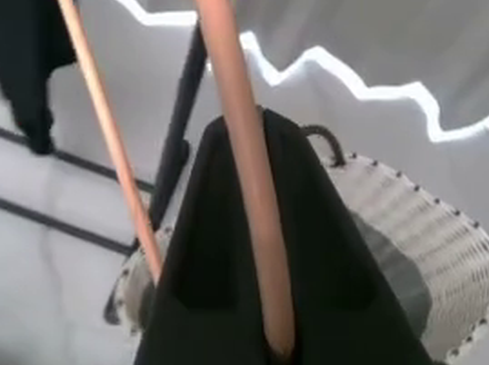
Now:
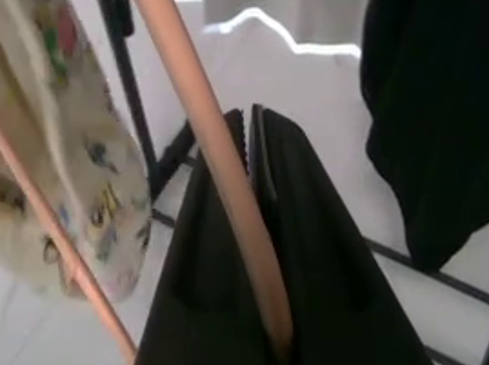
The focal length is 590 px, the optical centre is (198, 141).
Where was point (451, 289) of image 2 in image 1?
[111, 180]
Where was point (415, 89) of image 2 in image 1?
out of view
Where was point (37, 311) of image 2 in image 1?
out of view
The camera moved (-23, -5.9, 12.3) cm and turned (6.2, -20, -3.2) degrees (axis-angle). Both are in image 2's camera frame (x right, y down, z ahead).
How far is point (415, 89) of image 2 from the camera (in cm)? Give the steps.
Same point in image 1: out of view, so can't triangulate
Depth ≈ 65.1 cm
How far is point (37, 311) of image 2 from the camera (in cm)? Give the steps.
Same point in image 1: out of view, so can't triangulate
Depth ≈ 111.9 cm
